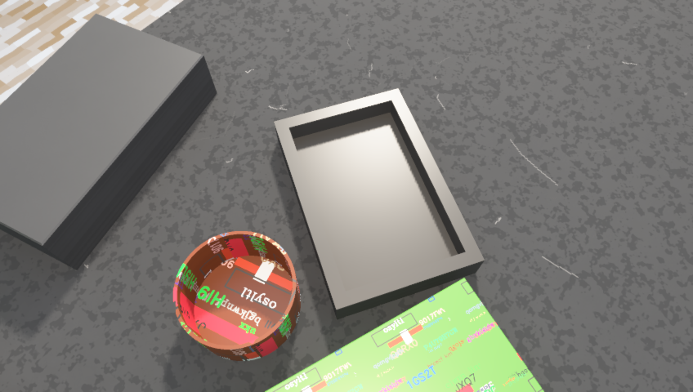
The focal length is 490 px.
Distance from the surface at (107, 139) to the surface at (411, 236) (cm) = 18
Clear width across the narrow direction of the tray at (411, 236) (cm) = 7
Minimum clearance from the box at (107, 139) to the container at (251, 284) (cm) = 6
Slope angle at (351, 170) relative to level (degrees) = 0
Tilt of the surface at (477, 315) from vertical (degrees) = 90
